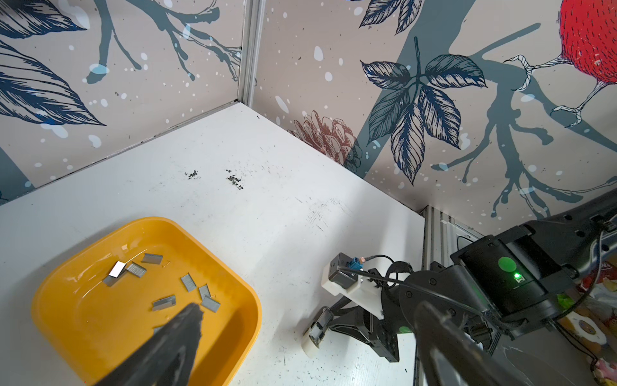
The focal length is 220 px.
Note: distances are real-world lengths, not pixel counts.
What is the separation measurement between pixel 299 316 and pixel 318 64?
0.590 m

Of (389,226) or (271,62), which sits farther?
(271,62)

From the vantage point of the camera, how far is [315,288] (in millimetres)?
416

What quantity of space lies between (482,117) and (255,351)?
2.142 feet

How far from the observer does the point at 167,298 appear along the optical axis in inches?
12.74

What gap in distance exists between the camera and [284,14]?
0.596 meters

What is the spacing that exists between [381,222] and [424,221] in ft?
0.525

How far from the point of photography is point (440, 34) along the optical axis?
466 mm

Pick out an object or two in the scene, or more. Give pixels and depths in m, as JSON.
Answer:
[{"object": "staples", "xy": [189, 282], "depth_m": 0.351}]

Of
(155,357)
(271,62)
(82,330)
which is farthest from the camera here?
(271,62)

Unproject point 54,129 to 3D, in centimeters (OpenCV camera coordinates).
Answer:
(-44.7, -9.7, 38.3)

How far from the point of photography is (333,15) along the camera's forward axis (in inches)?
21.22

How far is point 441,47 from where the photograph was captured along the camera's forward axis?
0.477 meters

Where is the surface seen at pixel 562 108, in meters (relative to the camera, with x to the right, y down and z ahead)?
(0.529, -0.154, 0.449)

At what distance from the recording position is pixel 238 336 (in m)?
0.322

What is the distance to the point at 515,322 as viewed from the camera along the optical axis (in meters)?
0.228

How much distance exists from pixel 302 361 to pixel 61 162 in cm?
55.2

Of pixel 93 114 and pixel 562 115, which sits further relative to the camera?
pixel 562 115
